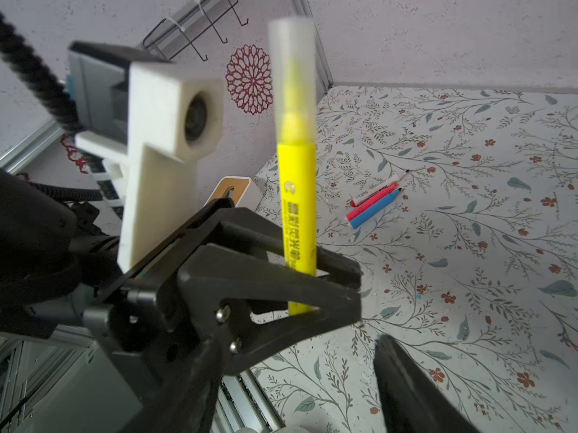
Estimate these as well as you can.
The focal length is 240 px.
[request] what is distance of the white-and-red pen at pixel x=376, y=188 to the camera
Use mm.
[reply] 495 millimetres
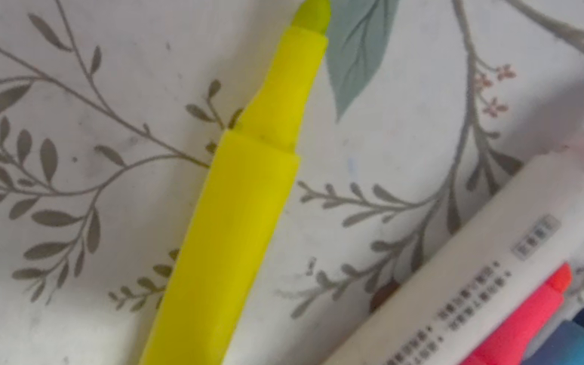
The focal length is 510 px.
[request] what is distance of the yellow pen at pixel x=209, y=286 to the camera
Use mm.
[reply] 97 millimetres
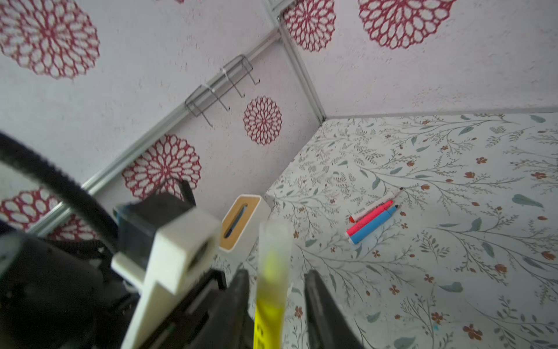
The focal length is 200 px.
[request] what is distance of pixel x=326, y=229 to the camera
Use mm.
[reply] 471 millimetres
